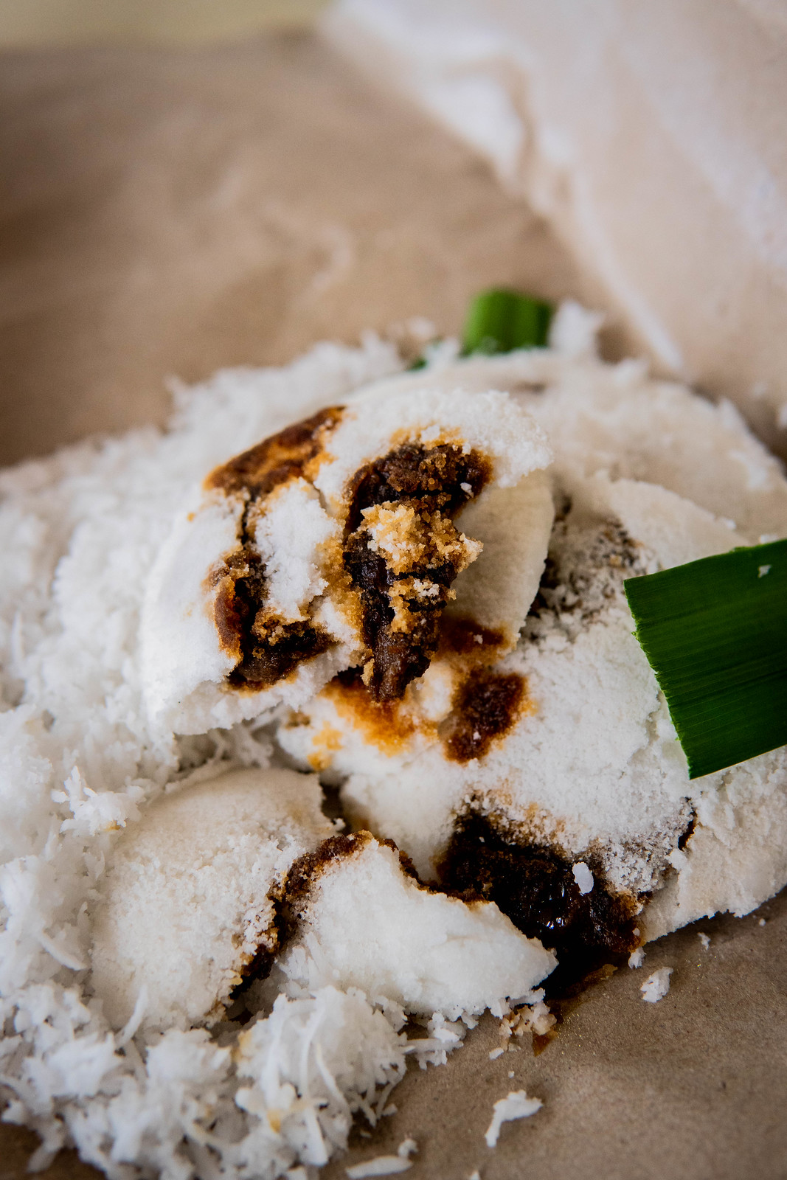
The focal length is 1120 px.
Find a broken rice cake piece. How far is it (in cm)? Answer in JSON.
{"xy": [276, 898], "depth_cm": 14.2}
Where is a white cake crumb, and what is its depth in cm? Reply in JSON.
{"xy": [408, 941], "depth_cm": 13.8}
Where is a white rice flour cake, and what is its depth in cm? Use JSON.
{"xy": [340, 552], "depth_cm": 14.5}
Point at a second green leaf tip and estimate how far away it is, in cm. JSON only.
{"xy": [505, 322], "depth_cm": 23.0}
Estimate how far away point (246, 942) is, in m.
0.14
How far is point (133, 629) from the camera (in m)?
0.16
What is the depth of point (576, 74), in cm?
24.5
